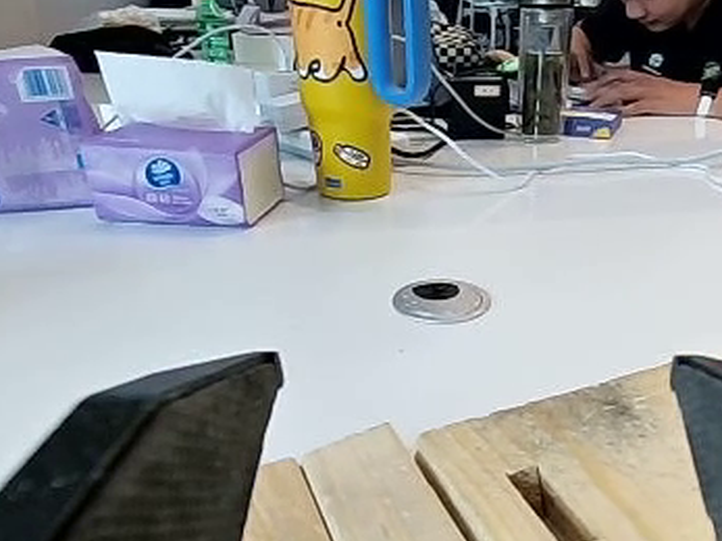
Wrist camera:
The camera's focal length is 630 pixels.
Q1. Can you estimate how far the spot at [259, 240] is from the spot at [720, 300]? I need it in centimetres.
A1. About 32.5 centimetres apart.

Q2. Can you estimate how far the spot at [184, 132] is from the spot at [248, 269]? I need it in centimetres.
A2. About 15.7 centimetres apart.

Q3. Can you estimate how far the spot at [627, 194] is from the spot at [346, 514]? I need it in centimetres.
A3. About 47.9 centimetres apart.

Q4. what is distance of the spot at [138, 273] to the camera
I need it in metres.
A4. That's 0.435 metres.

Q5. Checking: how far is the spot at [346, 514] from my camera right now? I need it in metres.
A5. 0.192 metres or so.

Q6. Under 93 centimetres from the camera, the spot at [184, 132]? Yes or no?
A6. yes

